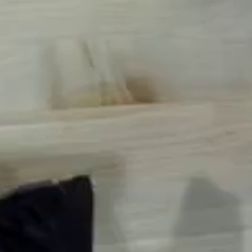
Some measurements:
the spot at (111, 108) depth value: 412 mm
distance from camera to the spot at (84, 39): 414 mm
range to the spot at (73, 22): 413 mm
